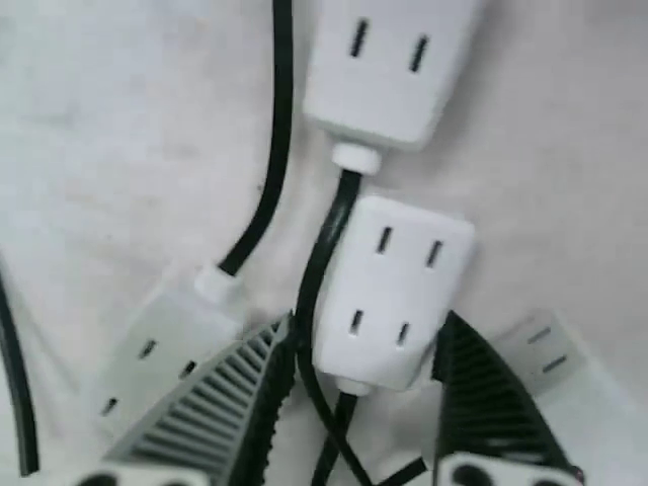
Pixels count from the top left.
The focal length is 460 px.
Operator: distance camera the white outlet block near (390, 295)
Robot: About 10.5 cm.
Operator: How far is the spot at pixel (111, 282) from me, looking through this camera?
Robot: About 13.6 cm.
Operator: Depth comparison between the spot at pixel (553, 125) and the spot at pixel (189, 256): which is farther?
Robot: The spot at pixel (189, 256).
